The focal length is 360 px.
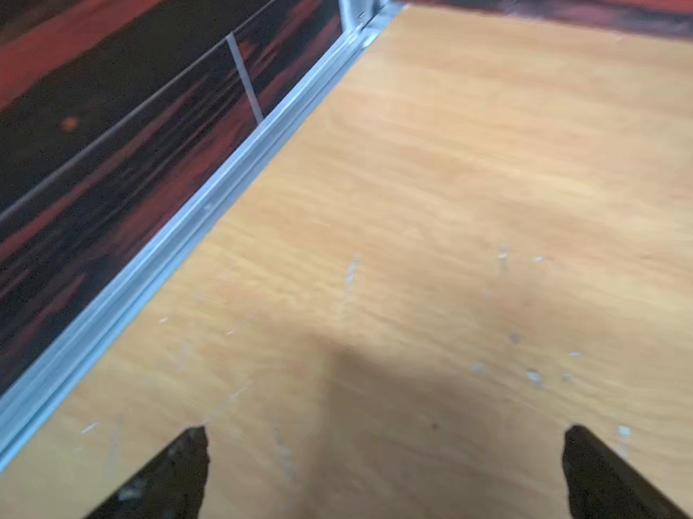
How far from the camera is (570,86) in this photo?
0.266m

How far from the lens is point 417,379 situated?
169 mm

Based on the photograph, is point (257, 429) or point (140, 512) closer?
point (140, 512)

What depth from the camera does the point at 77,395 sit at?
197 millimetres

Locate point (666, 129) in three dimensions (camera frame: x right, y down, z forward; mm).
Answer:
(222, -84, 228)

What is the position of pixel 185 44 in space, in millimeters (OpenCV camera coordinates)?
(-121, -154, 276)

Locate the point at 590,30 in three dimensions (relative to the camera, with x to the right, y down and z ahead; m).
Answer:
(0.226, -0.198, 0.305)

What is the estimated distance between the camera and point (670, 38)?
0.997ft

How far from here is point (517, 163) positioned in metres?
0.231

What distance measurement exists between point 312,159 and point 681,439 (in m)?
0.242

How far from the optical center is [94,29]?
22.6cm

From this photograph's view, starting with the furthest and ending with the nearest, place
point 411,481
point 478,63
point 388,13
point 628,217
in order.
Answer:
point 388,13, point 478,63, point 628,217, point 411,481

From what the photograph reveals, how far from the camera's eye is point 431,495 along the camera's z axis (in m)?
0.145

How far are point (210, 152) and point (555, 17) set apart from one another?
360mm

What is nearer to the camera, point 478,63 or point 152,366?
point 152,366

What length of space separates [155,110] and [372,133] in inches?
6.40

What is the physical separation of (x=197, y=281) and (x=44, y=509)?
0.109 m

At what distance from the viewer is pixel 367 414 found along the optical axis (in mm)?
165

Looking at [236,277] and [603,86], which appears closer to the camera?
[236,277]

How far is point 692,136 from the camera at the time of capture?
0.725 feet

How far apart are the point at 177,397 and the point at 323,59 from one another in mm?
331

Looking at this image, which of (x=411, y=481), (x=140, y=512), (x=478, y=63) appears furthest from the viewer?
(x=478, y=63)

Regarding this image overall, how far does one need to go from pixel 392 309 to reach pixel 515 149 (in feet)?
0.467
